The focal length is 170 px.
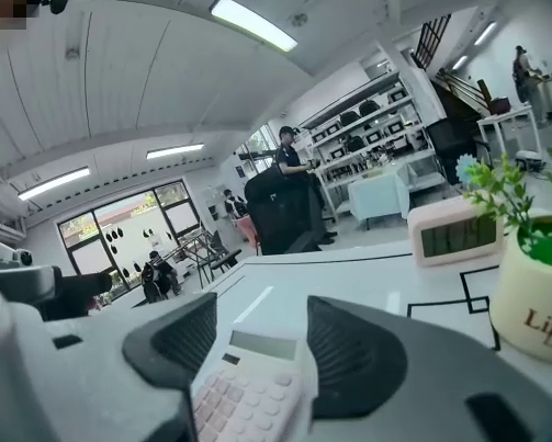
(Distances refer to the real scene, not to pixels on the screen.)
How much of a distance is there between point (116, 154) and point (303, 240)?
354.8cm

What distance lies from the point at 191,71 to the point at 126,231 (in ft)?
12.648

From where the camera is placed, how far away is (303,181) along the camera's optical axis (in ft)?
3.165

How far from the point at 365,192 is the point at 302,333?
1994mm

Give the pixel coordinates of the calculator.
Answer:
[249, 398]

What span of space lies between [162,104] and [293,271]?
9.415 ft

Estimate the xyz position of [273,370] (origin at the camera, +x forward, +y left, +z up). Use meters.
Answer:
(0.158, 0.000, -0.176)

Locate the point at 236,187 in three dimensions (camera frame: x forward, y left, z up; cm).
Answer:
(501.1, 122.9, 106.3)

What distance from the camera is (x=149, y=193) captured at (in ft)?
12.417

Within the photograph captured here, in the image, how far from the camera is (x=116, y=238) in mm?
3032

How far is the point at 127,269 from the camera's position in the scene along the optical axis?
10.145ft

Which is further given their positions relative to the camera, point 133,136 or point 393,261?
point 133,136

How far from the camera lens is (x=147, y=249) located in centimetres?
354.7

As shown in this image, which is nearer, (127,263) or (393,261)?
(393,261)

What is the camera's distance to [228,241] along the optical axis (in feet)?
15.188

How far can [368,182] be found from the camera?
69.58 inches

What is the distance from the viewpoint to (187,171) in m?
4.228
